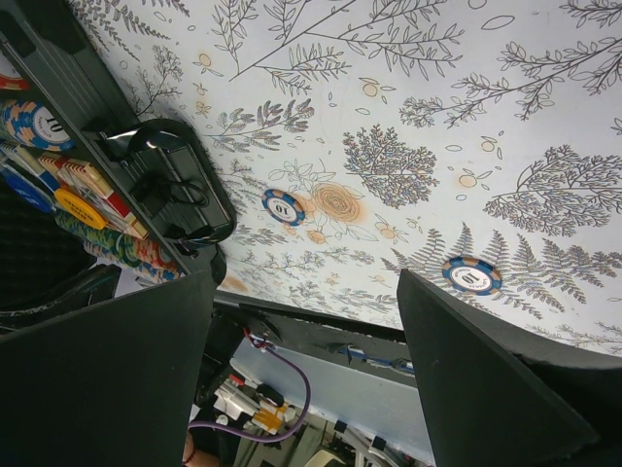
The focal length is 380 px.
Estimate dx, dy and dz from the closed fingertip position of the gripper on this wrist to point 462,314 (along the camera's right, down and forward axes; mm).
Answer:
(41, 3, -53)

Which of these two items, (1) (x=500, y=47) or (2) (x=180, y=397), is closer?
(2) (x=180, y=397)

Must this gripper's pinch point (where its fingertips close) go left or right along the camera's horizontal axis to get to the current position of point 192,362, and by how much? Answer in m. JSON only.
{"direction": "left", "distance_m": 0.035}

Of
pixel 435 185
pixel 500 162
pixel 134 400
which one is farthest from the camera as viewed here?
pixel 435 185

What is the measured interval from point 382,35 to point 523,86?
6.4 cm

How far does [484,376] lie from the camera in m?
0.08

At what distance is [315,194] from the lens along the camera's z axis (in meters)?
0.28

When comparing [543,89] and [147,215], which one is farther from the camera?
[147,215]

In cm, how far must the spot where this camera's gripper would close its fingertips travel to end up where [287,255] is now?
23.5

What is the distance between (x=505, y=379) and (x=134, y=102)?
0.32 m

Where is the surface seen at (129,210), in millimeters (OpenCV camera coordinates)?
(-162, -22, 342)

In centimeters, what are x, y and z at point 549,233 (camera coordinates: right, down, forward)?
(13.2, -0.1, 20.7)

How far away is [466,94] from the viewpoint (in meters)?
0.17

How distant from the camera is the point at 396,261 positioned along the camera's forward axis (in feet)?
0.98

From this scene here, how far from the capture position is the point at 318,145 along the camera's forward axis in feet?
0.79

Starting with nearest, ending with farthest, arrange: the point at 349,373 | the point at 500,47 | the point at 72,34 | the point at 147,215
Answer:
the point at 500,47, the point at 72,34, the point at 147,215, the point at 349,373

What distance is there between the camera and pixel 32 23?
0.755 ft

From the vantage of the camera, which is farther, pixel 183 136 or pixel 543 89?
pixel 183 136

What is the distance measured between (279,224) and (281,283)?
125 mm

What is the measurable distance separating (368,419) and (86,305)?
60.6 cm

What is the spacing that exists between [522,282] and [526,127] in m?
0.12

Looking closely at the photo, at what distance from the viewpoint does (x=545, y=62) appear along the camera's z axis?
0.15 meters

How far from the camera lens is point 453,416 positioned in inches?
3.70

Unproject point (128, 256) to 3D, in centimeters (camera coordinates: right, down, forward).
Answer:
(-19.6, 2.3, 41.1)

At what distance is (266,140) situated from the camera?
26.2 centimetres

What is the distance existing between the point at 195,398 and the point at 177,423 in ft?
1.62

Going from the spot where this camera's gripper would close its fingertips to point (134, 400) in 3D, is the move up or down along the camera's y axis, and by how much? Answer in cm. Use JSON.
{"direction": "down", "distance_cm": 1.7}
